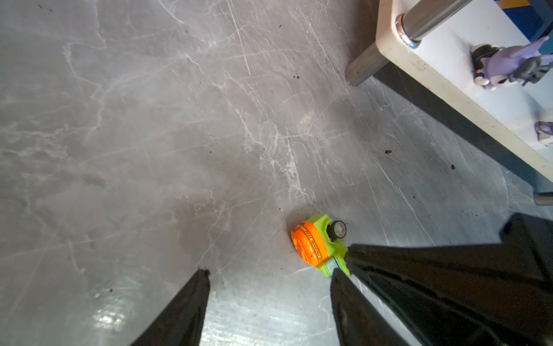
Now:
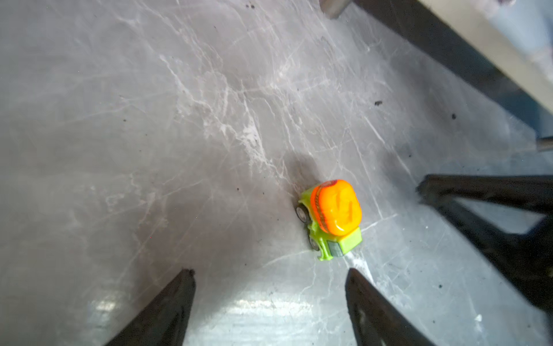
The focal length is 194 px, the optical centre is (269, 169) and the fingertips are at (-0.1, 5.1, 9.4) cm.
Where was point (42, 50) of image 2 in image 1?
[168, 103]
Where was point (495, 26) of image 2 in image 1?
[480, 105]
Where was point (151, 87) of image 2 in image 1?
[228, 130]
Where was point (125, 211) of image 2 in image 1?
[205, 215]
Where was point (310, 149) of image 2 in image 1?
[333, 184]
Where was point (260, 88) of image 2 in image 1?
[299, 135]
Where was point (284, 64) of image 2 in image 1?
[317, 118]
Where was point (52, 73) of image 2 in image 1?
[172, 118]
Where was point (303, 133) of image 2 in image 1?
[328, 171]
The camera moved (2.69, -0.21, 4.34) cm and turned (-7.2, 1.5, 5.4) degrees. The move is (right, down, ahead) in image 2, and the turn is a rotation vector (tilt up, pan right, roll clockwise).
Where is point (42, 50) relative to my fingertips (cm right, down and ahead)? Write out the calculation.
Match in image 1: (168, 103)
Lens distortion: small
Without the rotation = (168, 103) rotated by (7.2, -1.5, -5.4) degrees = (149, 84)
Shift in x = 149 - 42 = 107 px
Pixels from centre = 149 - 269 = -120 px
Depth = (focal length * move right - pixels from centre * move ahead) / shift = (194 * 2.69 - (-120) * 4.34) / 107 = (521.86 - (-520.8)) / 107 = 1042.66 / 107 = 9.7 cm
Right of the camera: about -11.4 cm
Down from the camera: about -5.6 cm
Offset = (right, down, depth) - fingertips = (-11.4, -5.6, 9.7) - (-0.1, 5.1, 9.4) = (-11.3, -10.7, 0.3) cm
Between the fingers? no
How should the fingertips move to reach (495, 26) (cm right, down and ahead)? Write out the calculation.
Match in image 1: (480, 105)
Lens distortion: small, but non-square pixels can throw off triangulation
Estimated depth: about 14.8 cm
Right of the camera: about 17.3 cm
Down from the camera: about -10.2 cm
Offset = (right, down, depth) - fingertips = (17.3, -10.2, 14.8) - (-0.1, 5.1, 9.4) = (17.4, -15.3, 5.4) cm
Between the fingers? no
